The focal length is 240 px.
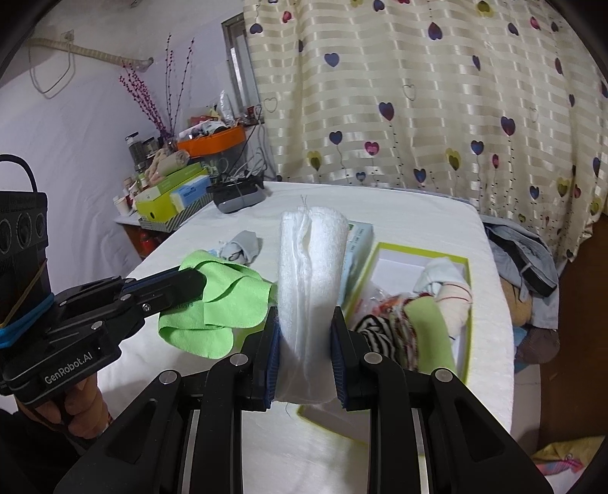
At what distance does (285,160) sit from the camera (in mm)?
759

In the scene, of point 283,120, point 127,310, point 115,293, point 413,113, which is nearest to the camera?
point 127,310

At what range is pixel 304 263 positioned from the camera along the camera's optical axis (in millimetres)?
106

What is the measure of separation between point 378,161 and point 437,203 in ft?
0.998

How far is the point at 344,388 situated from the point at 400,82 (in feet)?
2.382

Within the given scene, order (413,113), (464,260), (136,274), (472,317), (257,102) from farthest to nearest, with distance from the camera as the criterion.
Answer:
(257,102), (413,113), (136,274), (464,260), (472,317)

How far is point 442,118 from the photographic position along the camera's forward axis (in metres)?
0.549

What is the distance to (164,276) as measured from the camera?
122 millimetres

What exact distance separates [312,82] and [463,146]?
512 mm

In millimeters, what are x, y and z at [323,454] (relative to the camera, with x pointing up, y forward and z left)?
(-202, 162, -19)

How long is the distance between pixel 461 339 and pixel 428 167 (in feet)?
1.941

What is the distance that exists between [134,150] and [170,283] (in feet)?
4.287

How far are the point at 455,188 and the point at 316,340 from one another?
2.599ft

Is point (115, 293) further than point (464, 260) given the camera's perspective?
No

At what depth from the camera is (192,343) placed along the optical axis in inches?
4.52

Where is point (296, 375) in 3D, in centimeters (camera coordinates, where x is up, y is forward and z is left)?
(-6.0, 9.9, 0.4)

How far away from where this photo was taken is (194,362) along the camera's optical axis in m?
0.271

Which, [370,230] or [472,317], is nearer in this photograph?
[472,317]

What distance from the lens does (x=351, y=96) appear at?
0.625m

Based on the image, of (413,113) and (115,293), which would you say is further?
(413,113)

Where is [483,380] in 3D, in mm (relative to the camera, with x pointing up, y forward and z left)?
(-152, 179, -208)

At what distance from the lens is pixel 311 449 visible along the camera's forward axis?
0.551 feet

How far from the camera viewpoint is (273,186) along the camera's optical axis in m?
0.720
